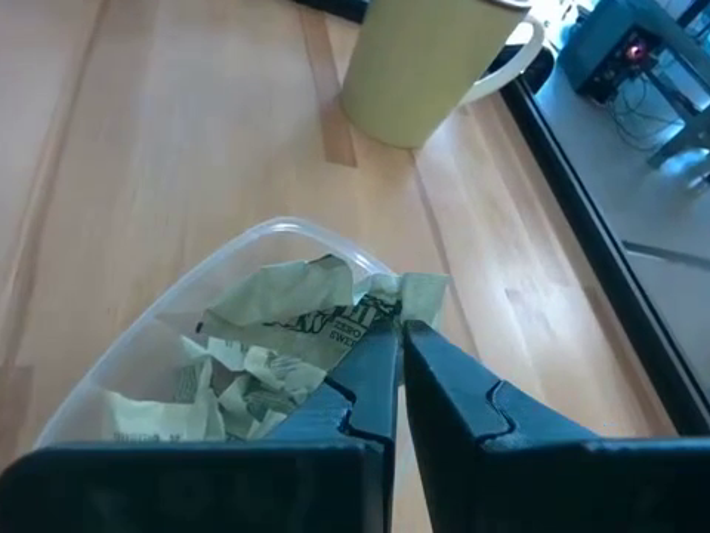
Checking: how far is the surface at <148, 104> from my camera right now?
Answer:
27 cm
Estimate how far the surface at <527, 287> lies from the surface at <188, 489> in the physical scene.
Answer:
30 cm
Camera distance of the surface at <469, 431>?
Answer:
6 cm
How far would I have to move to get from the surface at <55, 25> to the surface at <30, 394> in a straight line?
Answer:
22 cm
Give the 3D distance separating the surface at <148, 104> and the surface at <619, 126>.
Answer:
329 cm
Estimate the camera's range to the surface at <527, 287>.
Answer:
31 cm
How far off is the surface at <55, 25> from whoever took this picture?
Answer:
28 cm
